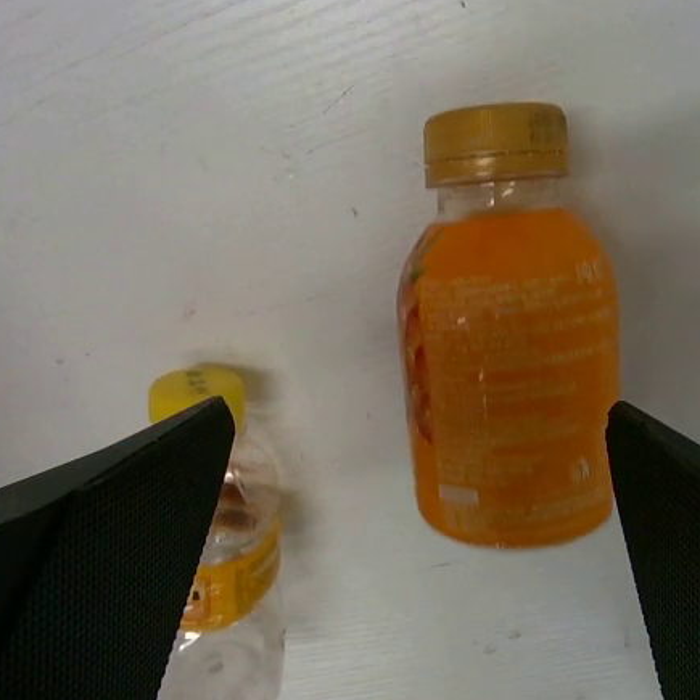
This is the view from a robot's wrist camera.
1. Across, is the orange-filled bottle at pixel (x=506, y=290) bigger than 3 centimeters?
yes
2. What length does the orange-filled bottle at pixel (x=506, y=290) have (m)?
0.114 meters
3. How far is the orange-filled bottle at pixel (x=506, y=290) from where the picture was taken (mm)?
154 millimeters
